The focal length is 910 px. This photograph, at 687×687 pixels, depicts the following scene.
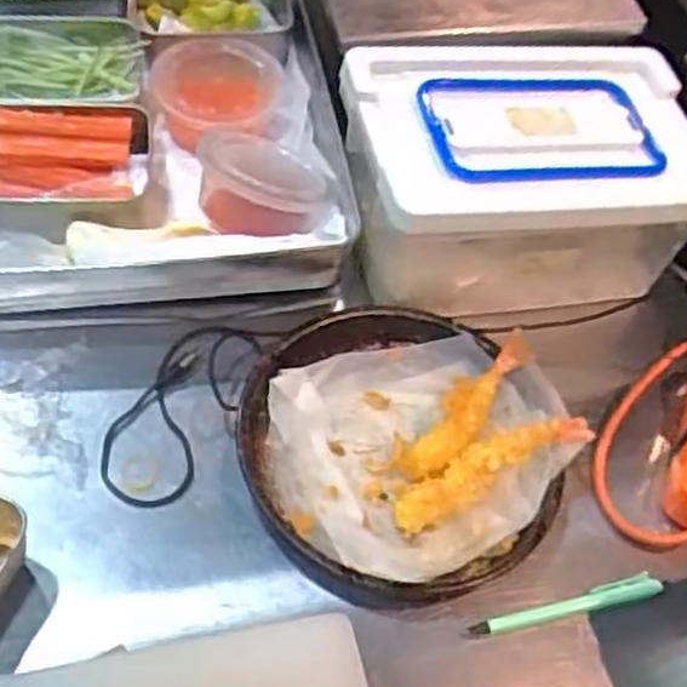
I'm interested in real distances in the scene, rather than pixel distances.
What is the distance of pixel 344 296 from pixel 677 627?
0.318 metres

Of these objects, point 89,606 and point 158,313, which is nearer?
point 89,606

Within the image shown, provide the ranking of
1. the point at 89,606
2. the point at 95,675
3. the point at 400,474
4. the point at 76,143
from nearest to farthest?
the point at 95,675
the point at 89,606
the point at 400,474
the point at 76,143

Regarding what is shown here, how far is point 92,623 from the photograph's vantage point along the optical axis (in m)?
0.533

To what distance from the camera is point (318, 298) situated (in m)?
0.661

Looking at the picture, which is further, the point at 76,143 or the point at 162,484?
the point at 76,143

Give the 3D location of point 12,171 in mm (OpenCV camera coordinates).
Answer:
(-242, -126, 656)

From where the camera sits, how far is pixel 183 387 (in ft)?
2.027

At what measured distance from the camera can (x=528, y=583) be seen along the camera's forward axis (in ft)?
1.865

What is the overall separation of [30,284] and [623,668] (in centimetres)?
47.4

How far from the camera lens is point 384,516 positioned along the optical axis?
1.903 ft

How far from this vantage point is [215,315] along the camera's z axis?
650 millimetres

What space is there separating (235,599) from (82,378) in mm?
184

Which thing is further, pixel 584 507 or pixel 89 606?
pixel 584 507

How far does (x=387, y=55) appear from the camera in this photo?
65.2 centimetres

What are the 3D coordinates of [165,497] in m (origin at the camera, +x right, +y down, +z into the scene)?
(-0.114, 0.098, 0.570)

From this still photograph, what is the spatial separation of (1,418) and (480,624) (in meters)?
0.331

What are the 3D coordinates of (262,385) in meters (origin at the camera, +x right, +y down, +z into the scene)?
(-0.056, 0.029, 0.619)

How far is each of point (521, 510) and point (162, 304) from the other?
0.286m

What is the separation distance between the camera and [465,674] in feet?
1.762

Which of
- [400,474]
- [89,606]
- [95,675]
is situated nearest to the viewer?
[95,675]

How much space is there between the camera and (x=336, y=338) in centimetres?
64.5

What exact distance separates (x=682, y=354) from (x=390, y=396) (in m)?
0.217
